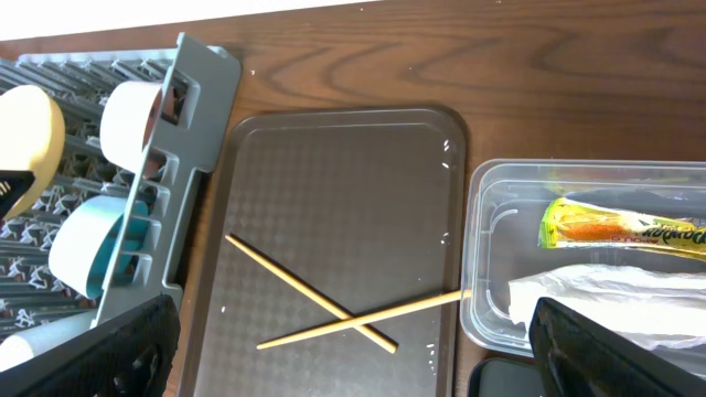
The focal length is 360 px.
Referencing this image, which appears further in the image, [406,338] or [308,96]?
[308,96]

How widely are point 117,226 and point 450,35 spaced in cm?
41.5

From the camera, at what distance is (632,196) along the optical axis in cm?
30.0

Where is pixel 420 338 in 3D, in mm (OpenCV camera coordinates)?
(68, 135, 341)

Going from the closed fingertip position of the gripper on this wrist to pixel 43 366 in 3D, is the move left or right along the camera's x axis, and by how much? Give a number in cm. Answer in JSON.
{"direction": "left", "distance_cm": 5.3}

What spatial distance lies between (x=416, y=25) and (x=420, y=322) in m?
0.33

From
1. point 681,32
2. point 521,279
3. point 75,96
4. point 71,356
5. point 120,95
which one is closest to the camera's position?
point 71,356

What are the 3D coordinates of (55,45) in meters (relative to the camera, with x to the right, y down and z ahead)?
(-0.555, -0.286, 0.670)

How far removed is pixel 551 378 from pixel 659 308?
0.875 ft

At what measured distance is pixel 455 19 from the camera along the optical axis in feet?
1.33

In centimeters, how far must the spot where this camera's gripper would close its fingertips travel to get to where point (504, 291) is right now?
27.2

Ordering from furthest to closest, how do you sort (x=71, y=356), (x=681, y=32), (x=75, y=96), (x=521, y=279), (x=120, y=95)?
(x=75, y=96), (x=120, y=95), (x=681, y=32), (x=521, y=279), (x=71, y=356)

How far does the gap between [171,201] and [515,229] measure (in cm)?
37.5

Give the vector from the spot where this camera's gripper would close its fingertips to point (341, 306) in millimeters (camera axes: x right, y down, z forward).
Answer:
(-9, 79, 280)

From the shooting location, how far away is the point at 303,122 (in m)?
0.44

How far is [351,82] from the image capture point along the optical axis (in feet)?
1.42

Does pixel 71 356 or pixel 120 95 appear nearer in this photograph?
pixel 71 356

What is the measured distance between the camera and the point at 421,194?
1.222 ft

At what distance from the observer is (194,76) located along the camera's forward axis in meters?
0.43

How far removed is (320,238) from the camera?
400 millimetres

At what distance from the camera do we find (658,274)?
27.8 centimetres

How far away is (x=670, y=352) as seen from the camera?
27.1 cm

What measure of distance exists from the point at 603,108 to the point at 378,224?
0.791 ft

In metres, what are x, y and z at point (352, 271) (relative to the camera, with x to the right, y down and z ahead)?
(0.003, 0.079, 0.379)

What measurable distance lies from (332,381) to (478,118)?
0.31 meters

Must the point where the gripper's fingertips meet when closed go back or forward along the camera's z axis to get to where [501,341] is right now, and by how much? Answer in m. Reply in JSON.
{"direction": "forward", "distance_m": 0.217}

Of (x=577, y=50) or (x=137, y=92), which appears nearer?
(x=577, y=50)
